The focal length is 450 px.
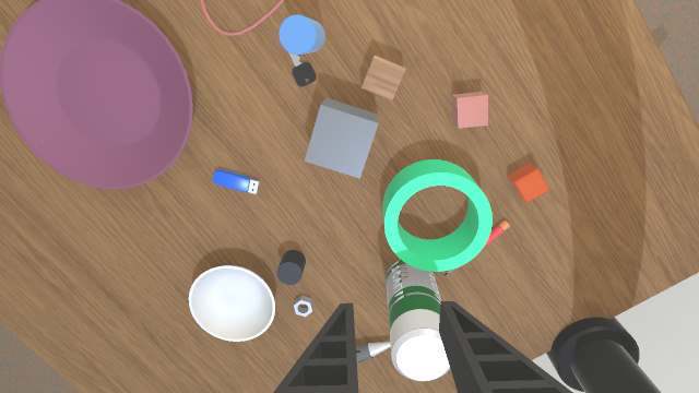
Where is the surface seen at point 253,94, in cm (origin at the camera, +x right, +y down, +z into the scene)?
(-9.3, -9.9, 43.8)

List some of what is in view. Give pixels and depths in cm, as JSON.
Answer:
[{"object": "block", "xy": [528, 182], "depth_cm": 42.9}, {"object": "key", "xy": [301, 71], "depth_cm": 42.5}, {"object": "cube", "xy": [342, 138], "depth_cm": 39.5}, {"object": "can", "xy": [415, 323], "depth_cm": 37.2}, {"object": "cylinder", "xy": [300, 35], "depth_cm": 34.4}]

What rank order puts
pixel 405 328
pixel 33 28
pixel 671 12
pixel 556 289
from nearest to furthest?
pixel 405 328, pixel 33 28, pixel 556 289, pixel 671 12

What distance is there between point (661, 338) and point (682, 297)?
80 mm

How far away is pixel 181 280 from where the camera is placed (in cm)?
50.8

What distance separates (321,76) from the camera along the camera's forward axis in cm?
43.0

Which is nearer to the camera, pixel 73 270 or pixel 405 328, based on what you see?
pixel 405 328

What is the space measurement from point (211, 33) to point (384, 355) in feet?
1.302

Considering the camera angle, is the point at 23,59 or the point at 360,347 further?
the point at 360,347

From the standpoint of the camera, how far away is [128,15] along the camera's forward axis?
15.72 inches

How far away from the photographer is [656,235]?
0.469m

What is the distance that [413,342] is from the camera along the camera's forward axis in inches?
14.35

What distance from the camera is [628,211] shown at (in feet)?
1.514

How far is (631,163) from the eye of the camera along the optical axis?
44.5cm

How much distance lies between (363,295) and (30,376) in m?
1.570

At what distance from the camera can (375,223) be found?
18.76 inches

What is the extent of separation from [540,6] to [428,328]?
300 millimetres

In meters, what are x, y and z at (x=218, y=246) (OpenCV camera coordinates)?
(-0.143, 0.054, 0.492)
